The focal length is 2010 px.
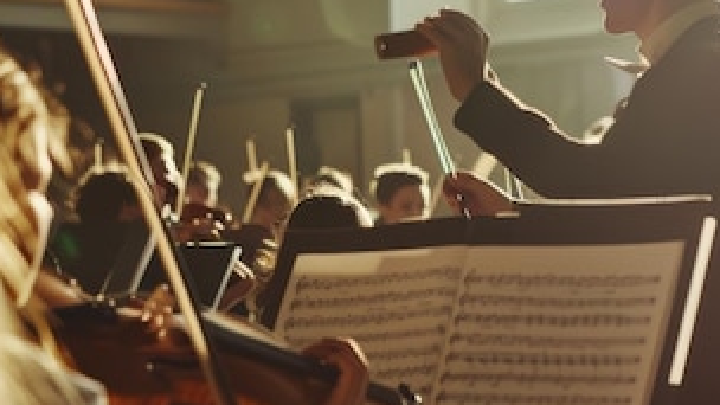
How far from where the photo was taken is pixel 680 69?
277cm

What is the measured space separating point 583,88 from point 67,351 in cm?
1261

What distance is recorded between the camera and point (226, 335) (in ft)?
6.32

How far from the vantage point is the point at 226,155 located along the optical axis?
16657mm

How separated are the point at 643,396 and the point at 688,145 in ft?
1.84

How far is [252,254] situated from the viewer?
707 centimetres

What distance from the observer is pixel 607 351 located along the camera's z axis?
7.62 feet

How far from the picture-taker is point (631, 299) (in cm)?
234

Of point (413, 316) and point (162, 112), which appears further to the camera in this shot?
point (162, 112)

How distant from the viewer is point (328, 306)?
2.60 m

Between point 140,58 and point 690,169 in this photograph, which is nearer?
point 690,169

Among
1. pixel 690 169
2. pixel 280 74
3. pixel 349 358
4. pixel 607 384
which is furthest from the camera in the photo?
pixel 280 74

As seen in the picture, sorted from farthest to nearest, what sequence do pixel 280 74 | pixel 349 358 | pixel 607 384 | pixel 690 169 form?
pixel 280 74 > pixel 690 169 > pixel 607 384 > pixel 349 358

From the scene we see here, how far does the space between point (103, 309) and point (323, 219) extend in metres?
2.72

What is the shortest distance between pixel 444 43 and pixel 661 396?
68 cm

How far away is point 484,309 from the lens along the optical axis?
2431 millimetres

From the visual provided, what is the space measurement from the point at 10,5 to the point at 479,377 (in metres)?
13.3

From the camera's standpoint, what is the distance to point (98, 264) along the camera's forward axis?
415 cm

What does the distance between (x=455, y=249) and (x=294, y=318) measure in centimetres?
27

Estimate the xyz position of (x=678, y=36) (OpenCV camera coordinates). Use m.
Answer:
(0.45, -0.23, 2.83)

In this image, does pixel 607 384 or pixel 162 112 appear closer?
pixel 607 384

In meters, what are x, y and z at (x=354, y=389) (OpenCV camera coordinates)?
(-0.01, 0.18, 1.91)

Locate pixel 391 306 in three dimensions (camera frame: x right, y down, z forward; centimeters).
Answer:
(4, 13, 253)
